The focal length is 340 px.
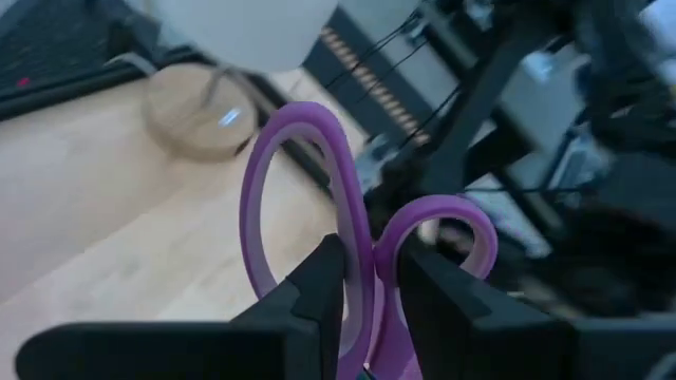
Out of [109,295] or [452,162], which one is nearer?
[109,295]

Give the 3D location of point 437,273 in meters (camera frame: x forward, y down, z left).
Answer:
(0.078, 0.018, -0.022)

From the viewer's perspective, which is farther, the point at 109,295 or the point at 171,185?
the point at 171,185

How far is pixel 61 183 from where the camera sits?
350mm

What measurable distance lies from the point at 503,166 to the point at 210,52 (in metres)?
0.726

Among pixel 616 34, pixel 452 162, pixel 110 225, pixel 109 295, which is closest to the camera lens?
pixel 616 34

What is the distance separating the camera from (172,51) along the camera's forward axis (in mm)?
485

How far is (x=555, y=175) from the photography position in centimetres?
89.6

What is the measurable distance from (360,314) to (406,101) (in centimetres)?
242.8

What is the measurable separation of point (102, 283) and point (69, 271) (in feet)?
0.099

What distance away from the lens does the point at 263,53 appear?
1.051 feet

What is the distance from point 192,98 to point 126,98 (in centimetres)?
8.1

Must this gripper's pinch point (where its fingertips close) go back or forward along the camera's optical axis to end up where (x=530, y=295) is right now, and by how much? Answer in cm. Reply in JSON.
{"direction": "forward", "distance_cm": 8.6}

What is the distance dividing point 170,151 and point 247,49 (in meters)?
0.195

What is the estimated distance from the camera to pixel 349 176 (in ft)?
0.310

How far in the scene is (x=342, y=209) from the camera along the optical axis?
0.097 metres

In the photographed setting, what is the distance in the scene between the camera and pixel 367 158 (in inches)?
23.44

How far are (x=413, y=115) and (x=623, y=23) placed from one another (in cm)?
211.8

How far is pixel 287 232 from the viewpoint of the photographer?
466mm

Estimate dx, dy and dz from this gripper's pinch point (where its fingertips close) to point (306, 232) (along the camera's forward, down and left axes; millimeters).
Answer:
(374, 37, 58)

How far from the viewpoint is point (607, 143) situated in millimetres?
232

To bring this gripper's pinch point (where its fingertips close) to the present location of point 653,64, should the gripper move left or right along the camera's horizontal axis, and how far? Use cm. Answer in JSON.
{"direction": "right", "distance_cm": 20.8}

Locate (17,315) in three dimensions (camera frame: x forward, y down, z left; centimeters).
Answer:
(28.5, 10.3, 27.2)

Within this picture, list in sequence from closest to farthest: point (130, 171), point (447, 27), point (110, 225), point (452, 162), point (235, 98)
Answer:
point (110, 225) < point (130, 171) < point (452, 162) < point (235, 98) < point (447, 27)

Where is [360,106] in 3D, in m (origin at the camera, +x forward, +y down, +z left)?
(2.075, -0.528, -0.121)

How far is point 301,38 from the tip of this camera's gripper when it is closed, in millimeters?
277

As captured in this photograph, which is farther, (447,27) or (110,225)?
(447,27)
